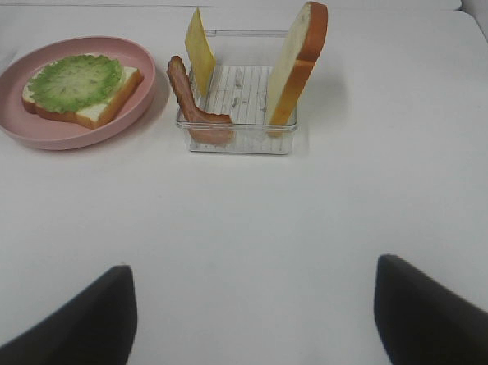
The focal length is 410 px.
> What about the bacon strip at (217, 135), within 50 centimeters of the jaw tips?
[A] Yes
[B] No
A
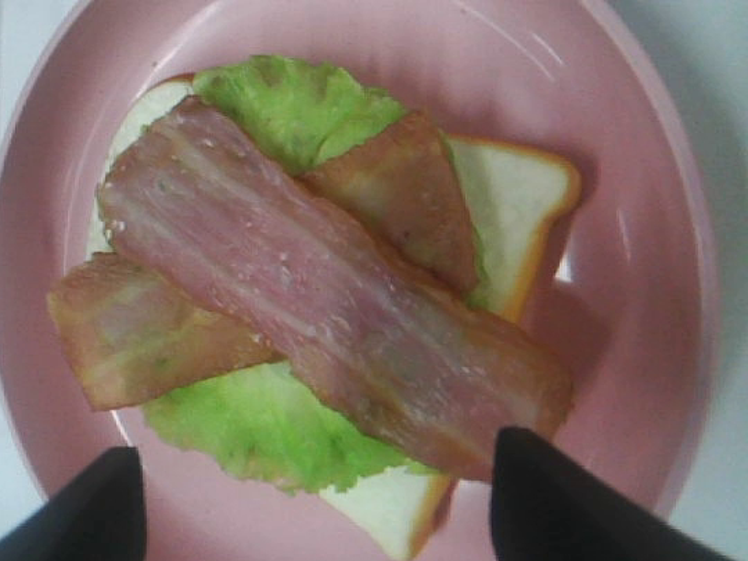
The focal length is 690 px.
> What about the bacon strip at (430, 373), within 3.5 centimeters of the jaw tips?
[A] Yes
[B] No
B
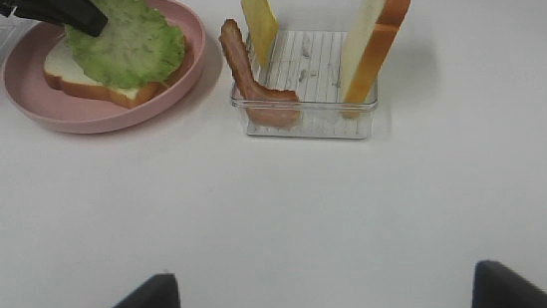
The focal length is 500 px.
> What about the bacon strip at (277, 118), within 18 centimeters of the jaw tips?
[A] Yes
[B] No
B
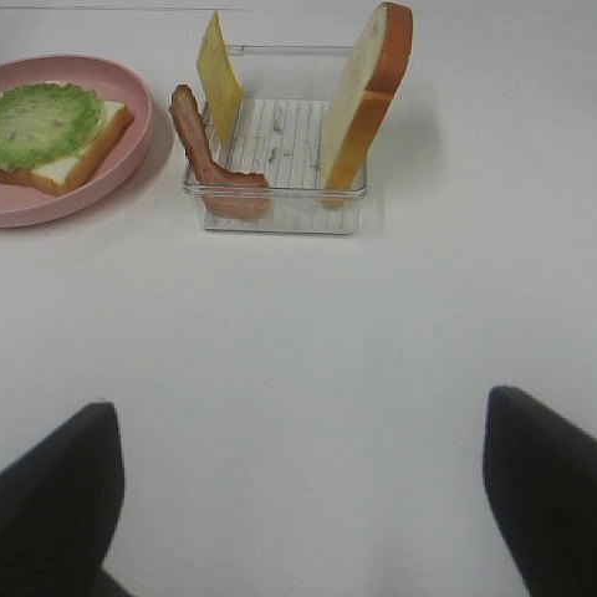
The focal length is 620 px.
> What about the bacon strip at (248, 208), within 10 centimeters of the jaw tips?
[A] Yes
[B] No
B
